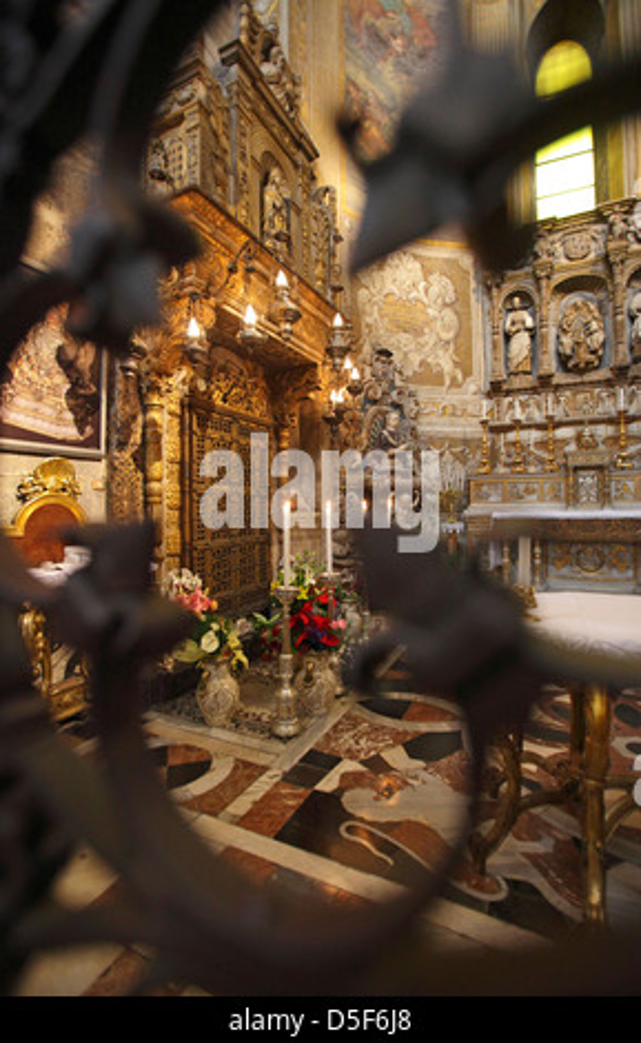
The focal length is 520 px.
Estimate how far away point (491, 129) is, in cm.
129.9
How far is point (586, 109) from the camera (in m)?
1.30
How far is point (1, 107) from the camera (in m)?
1.36
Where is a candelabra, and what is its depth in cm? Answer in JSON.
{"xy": [285, 673], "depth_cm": 305.7}
